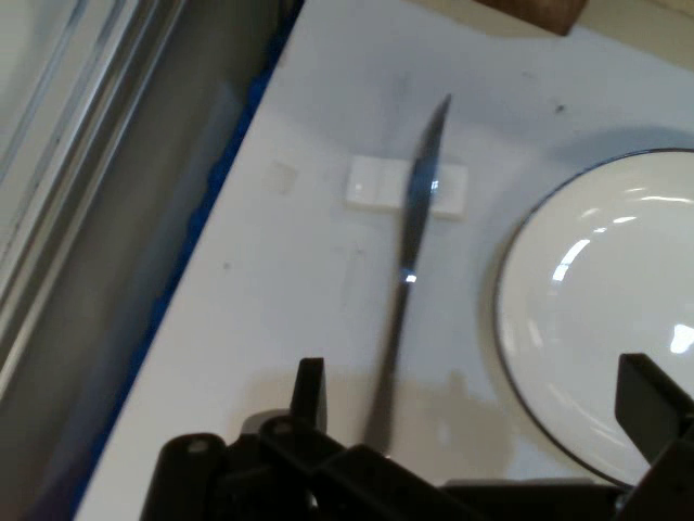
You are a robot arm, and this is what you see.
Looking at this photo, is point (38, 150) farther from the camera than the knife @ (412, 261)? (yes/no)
Yes.

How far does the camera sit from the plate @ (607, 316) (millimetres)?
It's about 373 mm away.

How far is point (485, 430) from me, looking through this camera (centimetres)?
38.3 cm, roughly.

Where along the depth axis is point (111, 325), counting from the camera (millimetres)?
About 637 mm from the camera.

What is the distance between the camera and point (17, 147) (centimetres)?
It's about 48.6 cm away.

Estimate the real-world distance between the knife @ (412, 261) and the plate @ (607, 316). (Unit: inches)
Roughly 4.6 in in a straight line.

